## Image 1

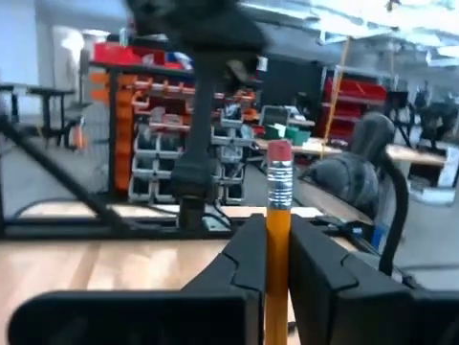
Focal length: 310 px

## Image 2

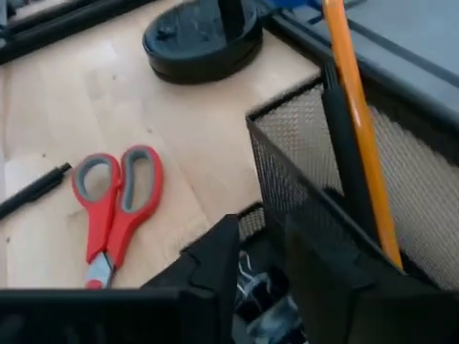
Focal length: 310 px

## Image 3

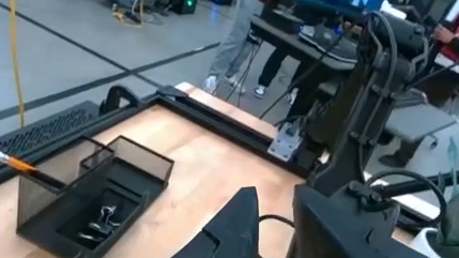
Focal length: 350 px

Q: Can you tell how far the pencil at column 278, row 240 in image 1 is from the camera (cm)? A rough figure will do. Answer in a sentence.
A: That's 9 cm.
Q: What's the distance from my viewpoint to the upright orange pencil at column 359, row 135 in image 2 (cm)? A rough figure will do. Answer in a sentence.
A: It's about 13 cm away.
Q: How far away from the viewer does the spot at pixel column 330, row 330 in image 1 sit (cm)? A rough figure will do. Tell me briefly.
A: Looks like 6 cm.
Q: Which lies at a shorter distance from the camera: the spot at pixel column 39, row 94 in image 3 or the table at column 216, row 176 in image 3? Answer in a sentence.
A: The table at column 216, row 176 in image 3 sits closer.
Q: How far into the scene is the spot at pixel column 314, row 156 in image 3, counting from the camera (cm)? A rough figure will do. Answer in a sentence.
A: I'd estimate 74 cm.
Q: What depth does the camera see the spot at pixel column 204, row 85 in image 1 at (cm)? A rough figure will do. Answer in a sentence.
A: I'd estimate 62 cm.
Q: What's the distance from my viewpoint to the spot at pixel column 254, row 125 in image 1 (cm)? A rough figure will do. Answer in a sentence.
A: The depth is 244 cm.
